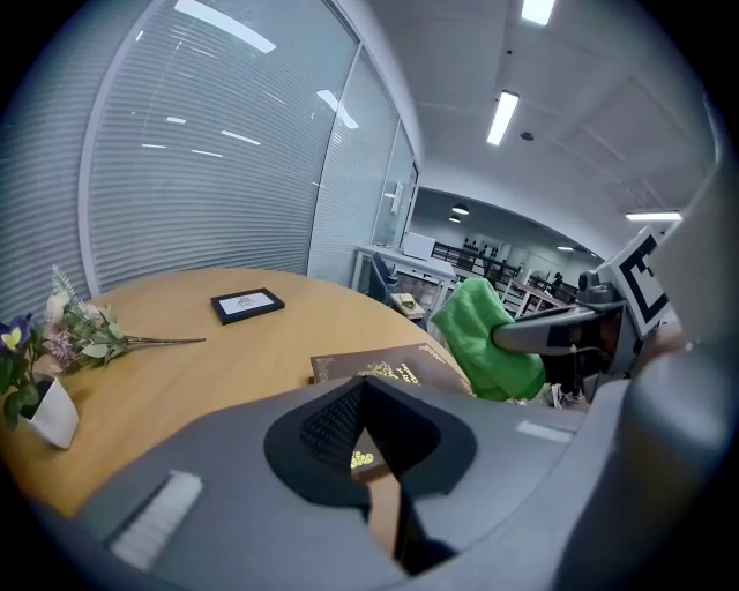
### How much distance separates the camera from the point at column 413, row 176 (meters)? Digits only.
3.000

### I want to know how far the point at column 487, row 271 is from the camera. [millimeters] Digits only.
3797

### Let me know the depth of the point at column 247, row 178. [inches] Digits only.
22.4

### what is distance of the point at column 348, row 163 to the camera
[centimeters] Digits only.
112.8

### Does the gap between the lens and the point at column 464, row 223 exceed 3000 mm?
Yes.

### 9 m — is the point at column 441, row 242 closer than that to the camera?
Yes.

